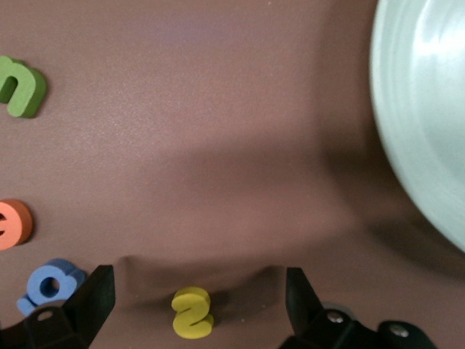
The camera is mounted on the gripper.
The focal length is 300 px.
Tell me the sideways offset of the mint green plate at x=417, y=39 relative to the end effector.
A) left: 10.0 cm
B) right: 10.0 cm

B)

